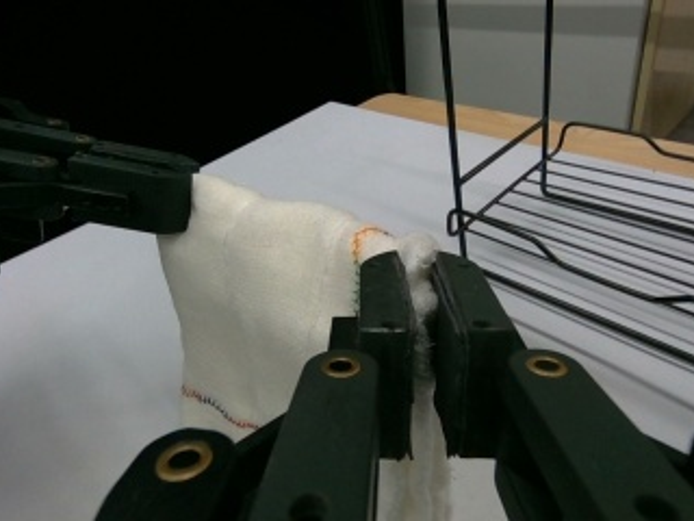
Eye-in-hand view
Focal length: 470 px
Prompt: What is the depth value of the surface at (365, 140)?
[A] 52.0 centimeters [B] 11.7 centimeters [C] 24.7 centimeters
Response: A

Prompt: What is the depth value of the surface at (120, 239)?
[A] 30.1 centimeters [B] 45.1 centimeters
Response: B

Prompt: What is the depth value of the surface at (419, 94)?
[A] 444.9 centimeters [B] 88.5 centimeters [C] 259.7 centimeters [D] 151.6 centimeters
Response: D

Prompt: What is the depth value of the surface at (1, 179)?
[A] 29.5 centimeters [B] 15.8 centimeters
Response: B

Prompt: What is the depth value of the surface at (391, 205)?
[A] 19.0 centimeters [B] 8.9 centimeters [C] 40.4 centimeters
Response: C

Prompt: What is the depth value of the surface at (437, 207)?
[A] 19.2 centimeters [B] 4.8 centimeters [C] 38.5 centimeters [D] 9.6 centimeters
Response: C

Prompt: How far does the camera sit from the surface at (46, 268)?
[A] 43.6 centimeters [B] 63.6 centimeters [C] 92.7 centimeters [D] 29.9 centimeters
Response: A

